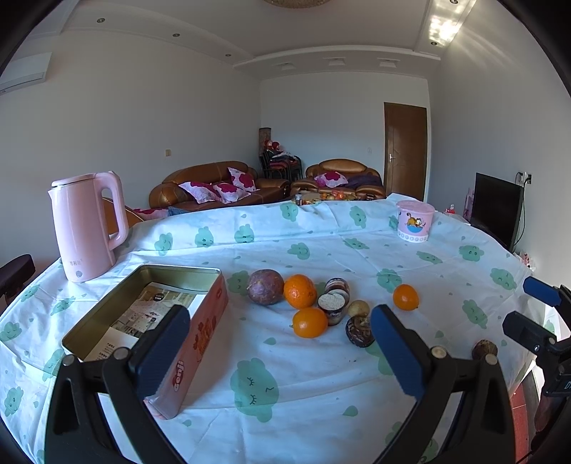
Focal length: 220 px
The physical width of the purple passion fruit at [265, 287] comes out to 4.7 cm.
Along the camera's viewing axis, the open pink tin at [210, 321] is 23.5 cm out.
The z-distance from the camera to the small tan fruit at [358, 307] is 24.6 cm.
Looking through the camera, the purple passion fruit at [265, 287] is about 27.0 cm away.
